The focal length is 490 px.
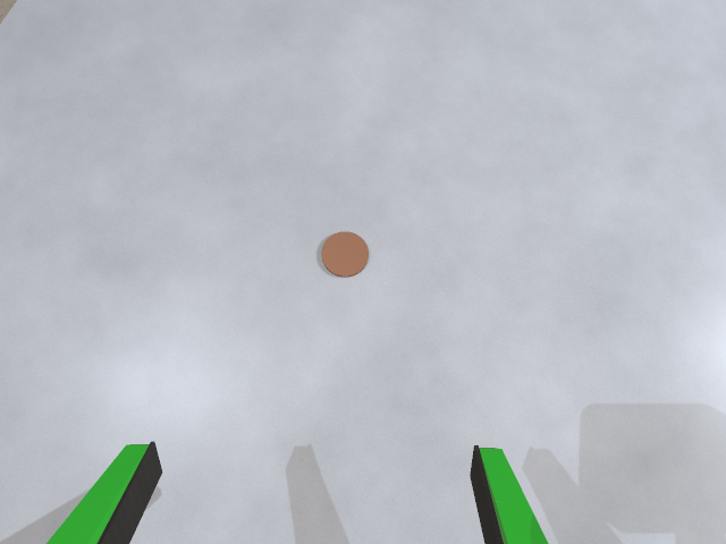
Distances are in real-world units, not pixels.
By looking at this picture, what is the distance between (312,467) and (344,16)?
0.774 ft

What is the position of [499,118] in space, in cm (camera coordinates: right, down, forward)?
(7.2, -8.1, 25.9)

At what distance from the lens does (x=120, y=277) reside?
9.07 inches

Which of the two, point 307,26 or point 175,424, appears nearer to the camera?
point 175,424

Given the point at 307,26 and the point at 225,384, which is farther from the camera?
the point at 307,26

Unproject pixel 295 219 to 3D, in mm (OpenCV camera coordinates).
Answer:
(-33, -26, 240)

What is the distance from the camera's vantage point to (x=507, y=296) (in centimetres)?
23.3

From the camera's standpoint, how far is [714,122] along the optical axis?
0.261 m

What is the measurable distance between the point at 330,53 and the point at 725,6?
23.0 cm

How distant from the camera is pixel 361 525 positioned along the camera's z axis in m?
0.204

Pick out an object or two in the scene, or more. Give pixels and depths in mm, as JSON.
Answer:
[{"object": "coin", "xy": [345, 254], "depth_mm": 234}]

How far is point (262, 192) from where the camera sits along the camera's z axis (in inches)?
9.60

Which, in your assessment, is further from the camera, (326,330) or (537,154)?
(537,154)

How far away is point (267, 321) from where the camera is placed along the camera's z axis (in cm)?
22.6

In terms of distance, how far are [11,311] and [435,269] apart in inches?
7.75

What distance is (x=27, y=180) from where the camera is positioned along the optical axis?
242mm

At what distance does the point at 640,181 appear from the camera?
25.1 cm

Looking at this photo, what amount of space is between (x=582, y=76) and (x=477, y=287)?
13.6cm
